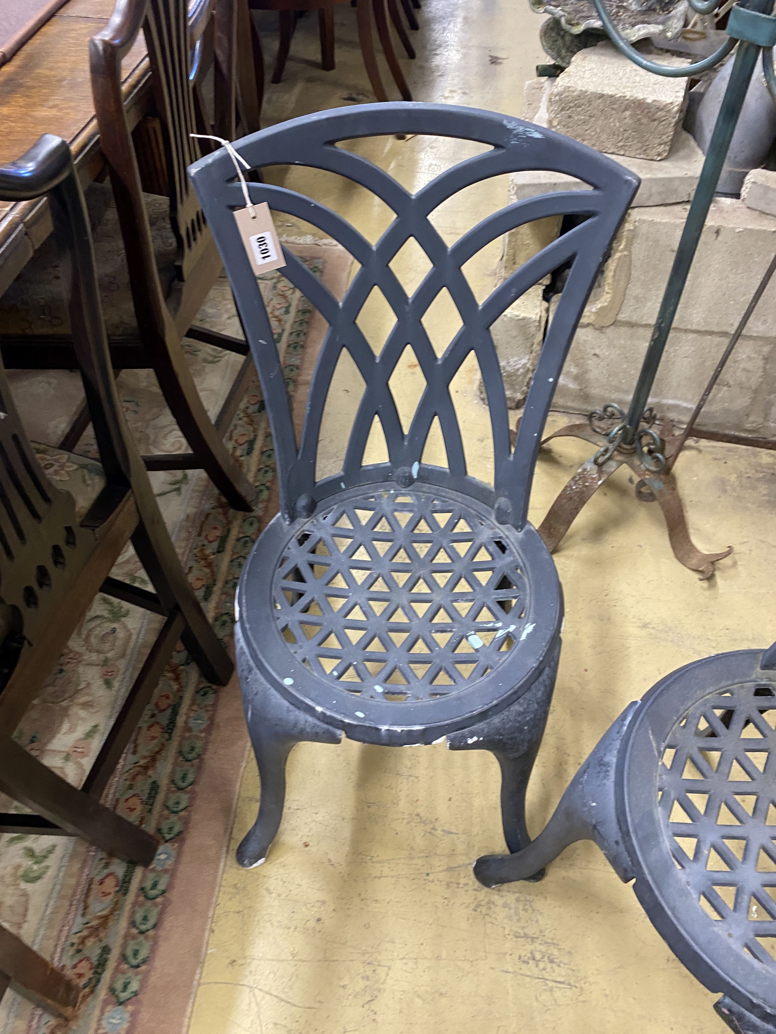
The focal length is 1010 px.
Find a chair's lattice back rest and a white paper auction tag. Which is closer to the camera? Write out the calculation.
Chair's lattice back rest: pixel (414, 308), depth: about 108.8 cm
White paper auction tag: pixel (260, 238), depth: about 98.9 cm
Comparison: 98.9 < 108.8
Closer: white paper auction tag
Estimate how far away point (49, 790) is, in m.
1.014
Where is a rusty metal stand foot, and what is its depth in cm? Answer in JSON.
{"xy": [645, 491], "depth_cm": 161.5}
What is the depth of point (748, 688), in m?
0.988
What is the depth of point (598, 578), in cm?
149.9
